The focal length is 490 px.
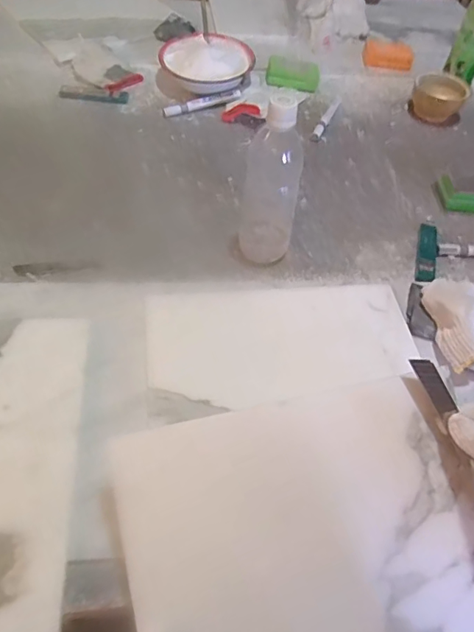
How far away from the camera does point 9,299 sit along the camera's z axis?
1.815 ft

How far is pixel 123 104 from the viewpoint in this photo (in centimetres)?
82.3

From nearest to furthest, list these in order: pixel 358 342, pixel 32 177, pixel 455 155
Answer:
1. pixel 358 342
2. pixel 32 177
3. pixel 455 155

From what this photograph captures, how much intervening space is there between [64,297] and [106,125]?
0.35 m

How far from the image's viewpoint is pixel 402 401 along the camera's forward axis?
43.3 centimetres

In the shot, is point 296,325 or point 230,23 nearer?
point 296,325

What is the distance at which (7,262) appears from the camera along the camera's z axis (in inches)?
23.70

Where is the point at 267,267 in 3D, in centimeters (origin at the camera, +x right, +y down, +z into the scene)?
(3.9, -6.3, 63.5)

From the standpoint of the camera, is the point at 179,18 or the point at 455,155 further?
the point at 179,18

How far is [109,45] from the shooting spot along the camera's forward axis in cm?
90.7

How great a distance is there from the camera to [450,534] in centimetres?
42.0

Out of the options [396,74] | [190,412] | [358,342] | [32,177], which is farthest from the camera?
[396,74]

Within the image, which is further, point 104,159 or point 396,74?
point 396,74

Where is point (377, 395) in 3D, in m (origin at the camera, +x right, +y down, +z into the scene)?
(0.124, 0.070, 0.434)

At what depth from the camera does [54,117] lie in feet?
2.55

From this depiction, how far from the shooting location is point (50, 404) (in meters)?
0.47

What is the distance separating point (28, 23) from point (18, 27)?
2.1cm

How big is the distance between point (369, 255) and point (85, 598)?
1.691 feet

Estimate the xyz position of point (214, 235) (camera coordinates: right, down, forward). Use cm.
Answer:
(-3.0, -10.9, 66.3)

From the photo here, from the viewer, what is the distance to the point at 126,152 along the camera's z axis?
29.53 inches

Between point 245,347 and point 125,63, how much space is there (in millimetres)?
650

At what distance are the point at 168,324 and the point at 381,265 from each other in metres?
0.31

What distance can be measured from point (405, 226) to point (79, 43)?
670 millimetres
